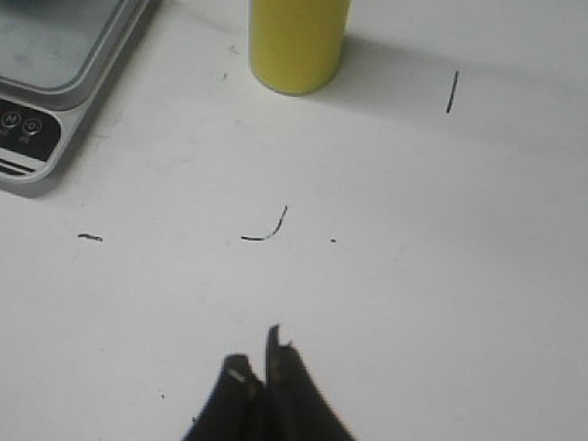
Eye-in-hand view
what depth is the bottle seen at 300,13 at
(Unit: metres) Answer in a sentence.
The camera sees the bottle seen at 300,13 at a depth of 0.378m.
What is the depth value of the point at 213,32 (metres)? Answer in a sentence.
The estimated depth of the point at 213,32 from the camera is 0.451m.
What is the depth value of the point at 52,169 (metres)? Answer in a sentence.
The photo places the point at 52,169 at a depth of 0.370m.
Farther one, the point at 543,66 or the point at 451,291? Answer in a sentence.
Comparing the point at 543,66 with the point at 451,291, the object at greater depth is the point at 543,66.
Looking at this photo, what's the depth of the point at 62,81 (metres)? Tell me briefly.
The camera is separated from the point at 62,81 by 0.378m.
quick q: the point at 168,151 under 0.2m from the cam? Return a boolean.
false
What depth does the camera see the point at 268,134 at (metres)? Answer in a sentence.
From the viewpoint of this photo, the point at 268,134 is 0.413m away.
